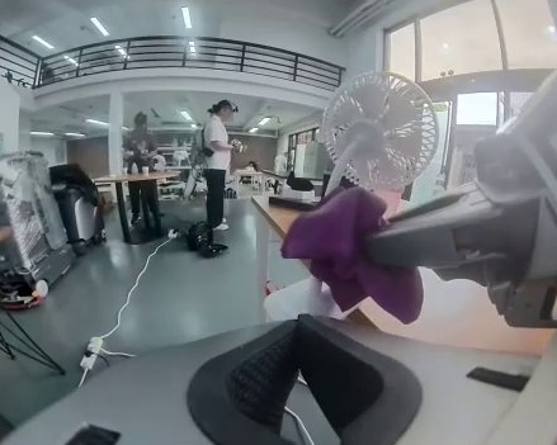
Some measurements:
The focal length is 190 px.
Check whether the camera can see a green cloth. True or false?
False.
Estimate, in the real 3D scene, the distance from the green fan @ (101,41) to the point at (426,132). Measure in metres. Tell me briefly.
The camera can't see the green fan from here.
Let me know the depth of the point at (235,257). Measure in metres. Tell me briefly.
The point at (235,257) lies at roughly 1.80m from the camera.
